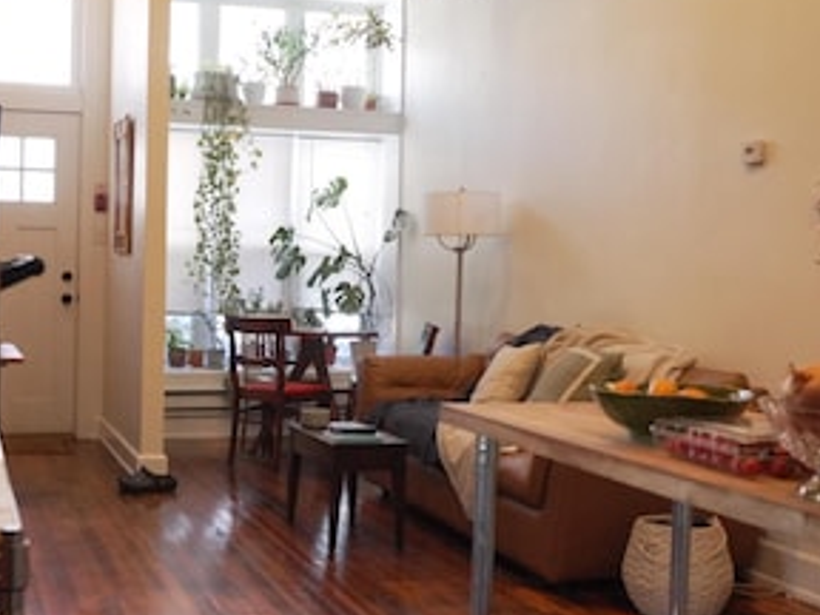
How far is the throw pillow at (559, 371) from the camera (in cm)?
481.2
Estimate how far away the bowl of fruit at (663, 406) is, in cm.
190.0
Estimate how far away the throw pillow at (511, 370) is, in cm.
521.9
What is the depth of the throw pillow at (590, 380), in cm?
466.0
